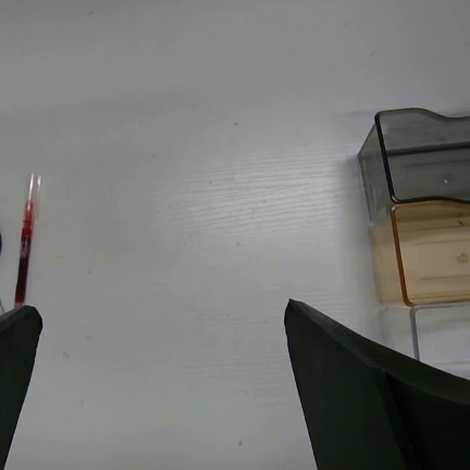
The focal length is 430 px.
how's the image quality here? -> a bit soft and grainy
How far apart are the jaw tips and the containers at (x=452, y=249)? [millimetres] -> The straight-line distance between the gripper tips and the containers at (x=452, y=249) is 341 mm.
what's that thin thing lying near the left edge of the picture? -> it looks like a pen or pen refill, partly clear with red and a dark end.
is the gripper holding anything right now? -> no, nothing is visible between its fingers.
